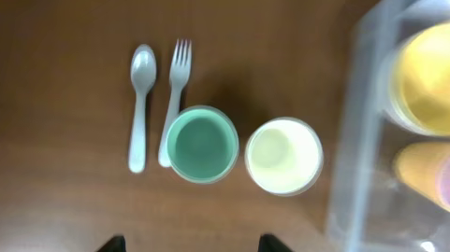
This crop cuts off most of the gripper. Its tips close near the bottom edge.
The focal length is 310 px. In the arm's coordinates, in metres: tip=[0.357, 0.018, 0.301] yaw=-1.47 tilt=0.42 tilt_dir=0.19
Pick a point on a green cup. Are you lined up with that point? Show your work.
Green cup: at (202, 140)
Spot straight below the gripper: (203, 165)
Gap right in the picture ≈ -0.001 m
Gap up in the picture ≈ 0.027 m
Picture right, in the arm's axes = (cos(yaw), sin(yaw)) = (cos(-1.47), sin(-1.47)) = (0.101, -0.995)
Picture up, in the arm's axes = (-sin(yaw), cos(yaw)) = (0.995, 0.101)
Move = gap right × picture right + gap up × picture up = -0.001 × (0.101, -0.995) + 0.027 × (0.995, 0.101) = (0.027, 0.004) m
New position = tip + move = (0.357, 0.018) + (0.027, 0.004) = (0.384, 0.022) m
Distance to move = √(0.027² + 0.004²) = 0.027 m
Lined up (within 0.02 m)? 0.027 ≥ 0.02, so no
